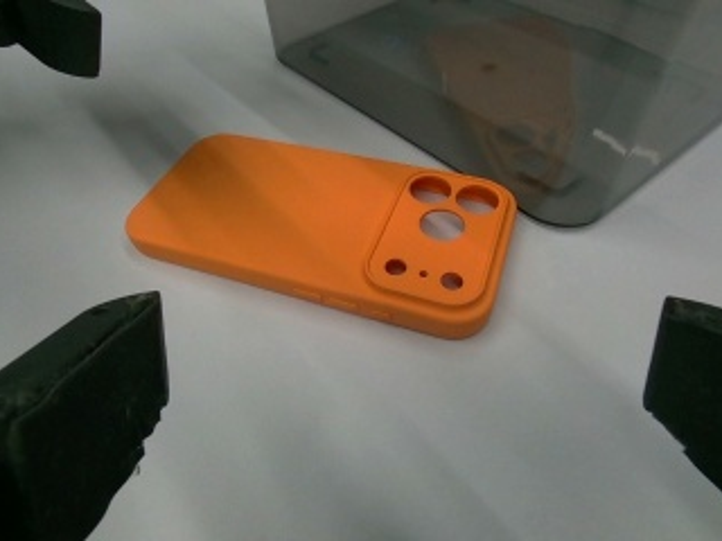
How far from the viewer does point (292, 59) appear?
29.2cm

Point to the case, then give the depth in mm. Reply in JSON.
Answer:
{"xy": [319, 231], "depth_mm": 191}

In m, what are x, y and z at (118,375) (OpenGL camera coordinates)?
(-0.032, -0.014, -0.064)

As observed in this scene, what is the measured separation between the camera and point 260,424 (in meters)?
0.154

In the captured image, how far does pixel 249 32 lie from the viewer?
0.339 metres

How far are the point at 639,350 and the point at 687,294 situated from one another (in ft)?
0.111

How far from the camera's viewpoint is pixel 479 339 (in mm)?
169

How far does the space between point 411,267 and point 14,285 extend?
163 millimetres

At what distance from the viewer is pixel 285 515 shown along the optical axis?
0.136 meters

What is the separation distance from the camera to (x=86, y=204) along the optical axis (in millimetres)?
229

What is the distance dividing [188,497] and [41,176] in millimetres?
191

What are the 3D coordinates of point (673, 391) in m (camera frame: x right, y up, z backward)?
(0.051, -0.020, -0.080)

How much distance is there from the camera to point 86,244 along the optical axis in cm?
21.2

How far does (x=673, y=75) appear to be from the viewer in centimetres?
15.7

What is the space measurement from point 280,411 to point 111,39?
0.324 metres

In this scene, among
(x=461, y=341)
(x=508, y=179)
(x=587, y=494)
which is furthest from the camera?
(x=508, y=179)

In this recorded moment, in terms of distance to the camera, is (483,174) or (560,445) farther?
(483,174)
